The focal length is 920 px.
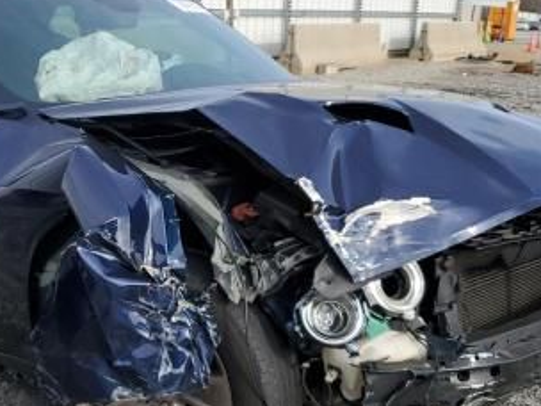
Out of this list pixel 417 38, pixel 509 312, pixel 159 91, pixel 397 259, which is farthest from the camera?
pixel 417 38

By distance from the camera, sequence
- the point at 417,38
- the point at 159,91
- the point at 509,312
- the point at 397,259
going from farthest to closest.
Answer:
the point at 417,38 → the point at 159,91 → the point at 509,312 → the point at 397,259

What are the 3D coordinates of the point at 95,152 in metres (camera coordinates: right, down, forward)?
(-0.50, -0.15, 2.63)

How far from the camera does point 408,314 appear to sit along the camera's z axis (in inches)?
99.5

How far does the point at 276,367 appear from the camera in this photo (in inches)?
97.9

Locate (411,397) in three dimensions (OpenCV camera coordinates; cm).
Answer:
(38, 52, 250)

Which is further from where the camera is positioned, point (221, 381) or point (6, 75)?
point (6, 75)

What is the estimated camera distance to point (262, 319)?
251 centimetres

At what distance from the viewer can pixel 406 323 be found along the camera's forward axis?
255 cm

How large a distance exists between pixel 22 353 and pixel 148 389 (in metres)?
0.73

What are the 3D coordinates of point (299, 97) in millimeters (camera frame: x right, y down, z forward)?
(91, -337, 2993)

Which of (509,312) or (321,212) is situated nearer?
(321,212)

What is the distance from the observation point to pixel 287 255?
2524 mm

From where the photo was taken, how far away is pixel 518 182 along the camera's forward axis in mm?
2677

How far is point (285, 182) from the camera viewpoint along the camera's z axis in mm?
2485

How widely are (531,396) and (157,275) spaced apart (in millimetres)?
1957

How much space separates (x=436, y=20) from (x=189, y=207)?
2735cm

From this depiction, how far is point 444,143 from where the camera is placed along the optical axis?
2.75 m

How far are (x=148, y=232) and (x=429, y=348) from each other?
0.82 meters

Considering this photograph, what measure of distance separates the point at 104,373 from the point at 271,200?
2.20 ft

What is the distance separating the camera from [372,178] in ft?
8.33

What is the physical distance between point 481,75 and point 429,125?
18318 millimetres
